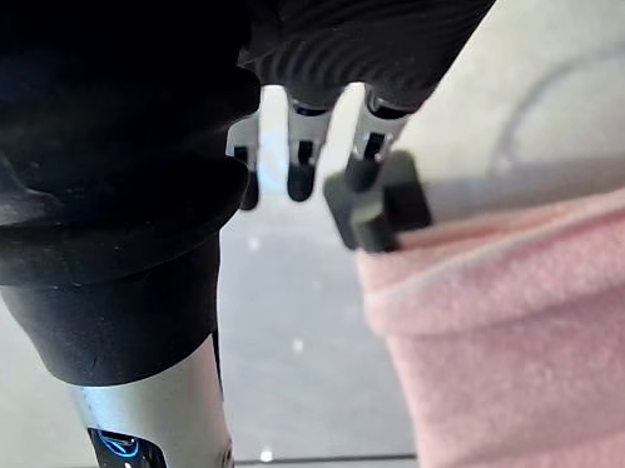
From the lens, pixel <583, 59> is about 0.225 m away.
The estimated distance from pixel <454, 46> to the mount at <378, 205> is 0.186 m.
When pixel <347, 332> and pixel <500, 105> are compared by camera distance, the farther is pixel <347, 332>.
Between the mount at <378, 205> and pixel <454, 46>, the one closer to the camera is pixel <454, 46>.
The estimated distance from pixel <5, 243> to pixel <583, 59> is 0.278 m.
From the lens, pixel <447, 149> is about 0.260 m away.
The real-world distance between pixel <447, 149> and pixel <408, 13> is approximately 0.196 m.
